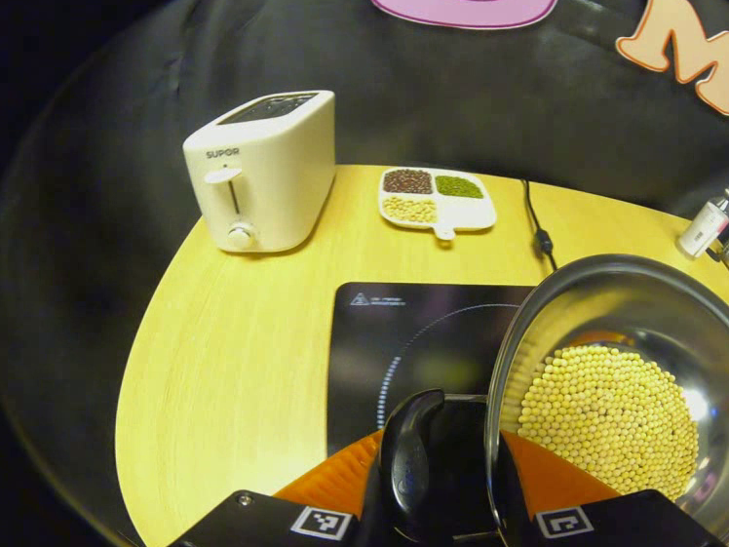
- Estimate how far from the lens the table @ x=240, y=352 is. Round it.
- Somewhere near 25 cm.
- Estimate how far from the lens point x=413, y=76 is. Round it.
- Somewhere near 36 cm.
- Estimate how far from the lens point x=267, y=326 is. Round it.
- Somewhere near 27 cm.
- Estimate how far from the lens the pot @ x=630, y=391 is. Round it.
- Somewhere near 15 cm.
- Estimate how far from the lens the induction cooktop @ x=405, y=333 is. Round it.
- Somewhere near 21 cm.
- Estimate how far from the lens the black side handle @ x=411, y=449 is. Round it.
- Somewhere near 10 cm.
